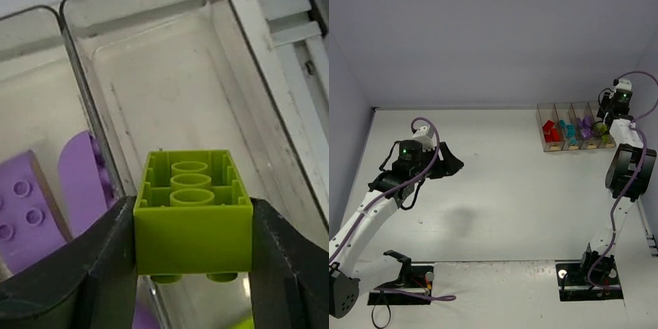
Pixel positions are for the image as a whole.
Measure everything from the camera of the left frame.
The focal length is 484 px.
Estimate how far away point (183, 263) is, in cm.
12.6
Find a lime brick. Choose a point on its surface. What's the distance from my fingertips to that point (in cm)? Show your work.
Where the fingertips would meet: pixel (192, 208), depth ~ 14.9 cm
Lime brick: pixel (192, 213), depth ~ 12.4 cm
Ahead = object depth - fingertip depth = 12.4 - 14.9 = -2.5 cm
Right of the fingertips ~ 0.0 cm
Down from the fingertips ~ -0.2 cm
Total distance = sqrt(ahead**2 + right**2 + down**2) = sqrt((-2.5)**2 + 0.0**2 + (-0.2)**2) = 2.5 cm
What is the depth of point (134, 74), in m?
0.28
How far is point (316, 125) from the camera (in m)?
0.29
